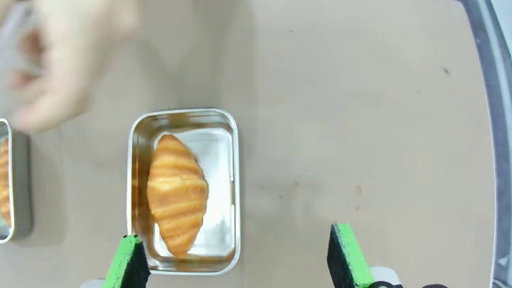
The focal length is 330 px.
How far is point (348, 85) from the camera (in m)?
0.397
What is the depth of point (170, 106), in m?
0.422
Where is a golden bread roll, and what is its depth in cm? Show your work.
Location: (176, 187)
Opposite edges: (177, 138), (177, 255)
Span in pixels = 255 - 138 = 117 px
True span ~ 13.8 cm
Depth = focal length * true span / span in pixels = 330 * 13.8 / 117 = 38.9 cm
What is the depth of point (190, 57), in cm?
42.8
